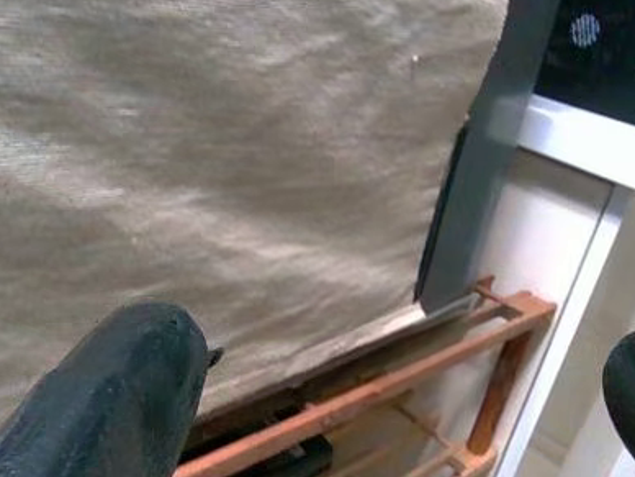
The distance from the camera to the point at x=437, y=9 is 12.8 inches.
The depth at the point at x=563, y=223 is 22.6 inches.
The distance separating the point at x=563, y=223 and the point at x=58, y=372 is roughly 22.0 inches.
In this image, the depth of the point at x=421, y=376 is roughly 17.7 inches.
